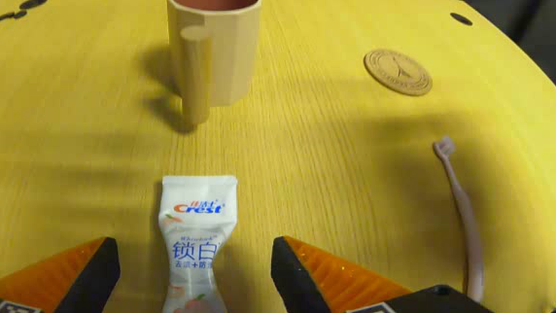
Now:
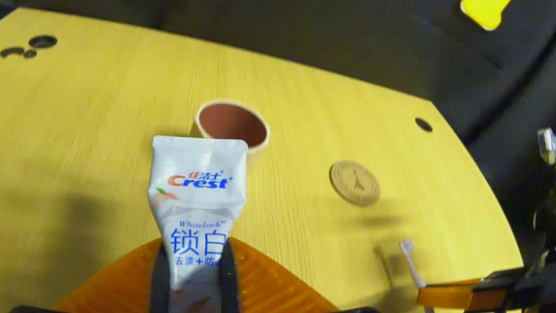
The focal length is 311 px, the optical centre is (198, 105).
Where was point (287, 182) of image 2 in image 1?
[316, 75]
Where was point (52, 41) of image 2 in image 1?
[43, 0]
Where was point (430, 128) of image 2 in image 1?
[469, 22]
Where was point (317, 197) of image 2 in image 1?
[357, 89]
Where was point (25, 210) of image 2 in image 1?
[8, 145]
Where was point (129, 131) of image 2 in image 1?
[123, 52]
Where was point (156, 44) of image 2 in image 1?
out of view
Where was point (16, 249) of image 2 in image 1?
out of view
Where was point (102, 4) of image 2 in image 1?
out of view
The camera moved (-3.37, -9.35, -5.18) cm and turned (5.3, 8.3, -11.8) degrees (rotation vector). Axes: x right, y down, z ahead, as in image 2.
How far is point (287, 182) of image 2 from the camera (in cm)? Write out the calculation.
Match in image 1: (316, 75)
Lens distortion: too large to triangulate
Estimated depth ≈ 36.3 cm
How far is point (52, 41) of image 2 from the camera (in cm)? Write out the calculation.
Match in image 1: (43, 0)
Lens distortion: too large to triangulate
Estimated depth ≈ 49.7 cm
